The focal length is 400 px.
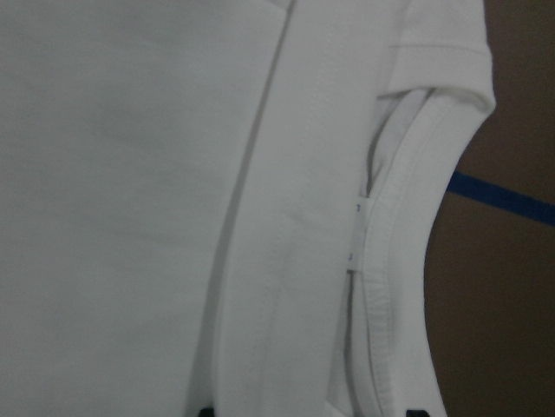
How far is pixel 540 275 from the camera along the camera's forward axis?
0.599 feet

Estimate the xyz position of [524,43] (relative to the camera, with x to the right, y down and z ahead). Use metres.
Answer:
(0.118, -0.079, 0.191)

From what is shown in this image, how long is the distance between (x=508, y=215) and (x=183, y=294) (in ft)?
0.48

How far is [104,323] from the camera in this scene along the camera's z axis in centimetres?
13.5

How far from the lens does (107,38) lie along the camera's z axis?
0.14 metres

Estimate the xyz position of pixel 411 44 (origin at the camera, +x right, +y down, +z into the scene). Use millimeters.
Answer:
(58, -71, 175)

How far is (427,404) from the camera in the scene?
161 millimetres

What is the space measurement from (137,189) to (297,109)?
0.07 meters

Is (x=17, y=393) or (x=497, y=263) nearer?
(x=17, y=393)

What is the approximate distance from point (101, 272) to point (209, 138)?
0.196ft

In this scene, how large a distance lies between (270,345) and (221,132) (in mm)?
80

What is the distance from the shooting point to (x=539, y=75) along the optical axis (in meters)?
0.19

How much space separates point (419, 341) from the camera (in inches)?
6.43

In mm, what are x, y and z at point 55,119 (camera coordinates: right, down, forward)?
(-75, -30, 135)

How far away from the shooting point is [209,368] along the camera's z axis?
142 mm

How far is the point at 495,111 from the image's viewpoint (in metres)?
0.18

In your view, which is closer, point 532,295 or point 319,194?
point 319,194

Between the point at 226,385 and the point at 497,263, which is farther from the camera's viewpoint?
the point at 497,263

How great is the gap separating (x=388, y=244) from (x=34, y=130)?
13.5 cm

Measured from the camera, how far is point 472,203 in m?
0.18
